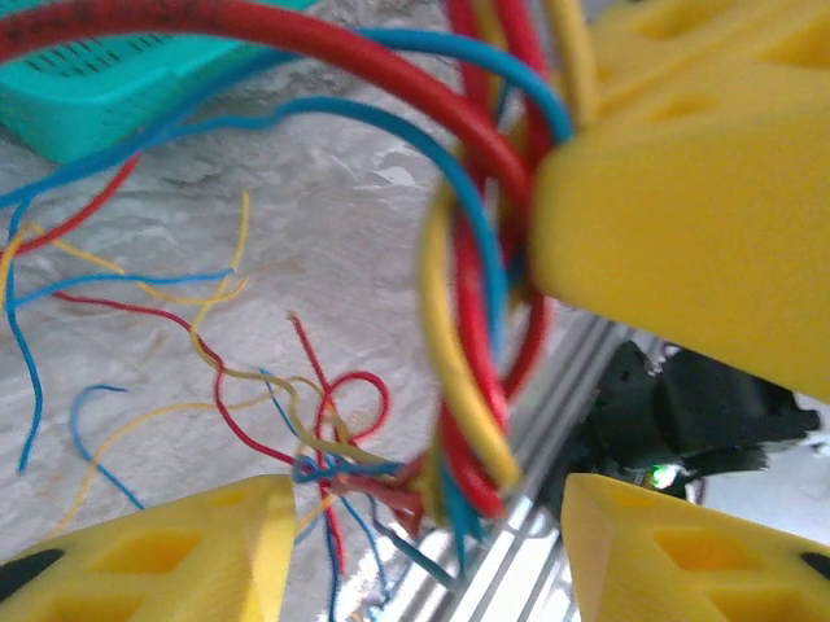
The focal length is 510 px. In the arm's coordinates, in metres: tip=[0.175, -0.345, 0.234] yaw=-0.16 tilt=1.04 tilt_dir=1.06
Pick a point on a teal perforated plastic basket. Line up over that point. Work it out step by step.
Teal perforated plastic basket: pixel (73, 97)
Spot straight below the gripper: (217, 557)
Error right in the image ≈ -0.106 m
Error up in the image ≈ 0.161 m
Image right, in the arm's axes = (cos(yaw), sin(yaw)) = (cos(-0.16), sin(-0.16)) = (0.987, -0.159)
Image up, in the arm's axes = (-sin(yaw), cos(yaw)) = (0.159, 0.987)
Move = error right * image right + error up * image up = -0.106 * (0.987, -0.159) + 0.161 * (0.159, 0.987) = (-0.079, 0.176) m
Goal = tip + move = (0.175, -0.345) + (-0.079, 0.176) = (0.096, -0.169) m
Length of the move = sqrt((-0.079)^2 + 0.176^2) = 0.193 m
Lined up to begin with (within 0.02 m)? 0.193 >= 0.02, so no
